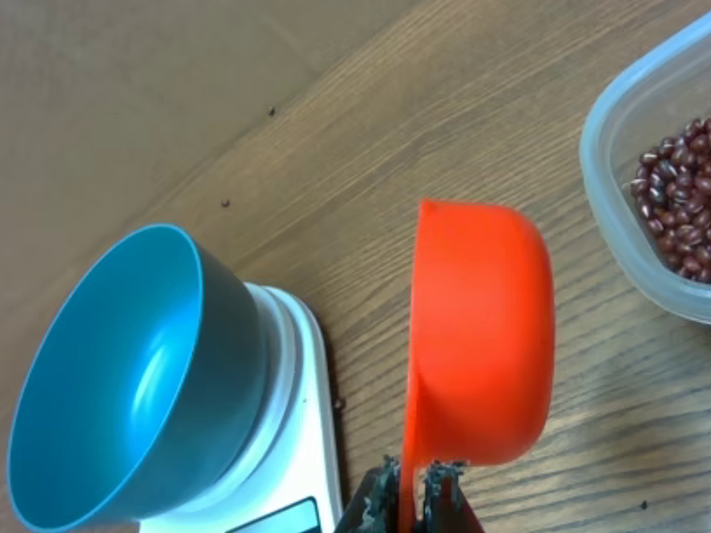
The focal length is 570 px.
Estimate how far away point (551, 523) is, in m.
0.24
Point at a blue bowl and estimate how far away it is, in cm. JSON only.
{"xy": [140, 399], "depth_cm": 37.0}
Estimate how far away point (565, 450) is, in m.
0.25
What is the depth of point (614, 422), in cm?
24.1
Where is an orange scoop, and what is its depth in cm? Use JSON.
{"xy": [481, 316], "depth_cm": 9.4}
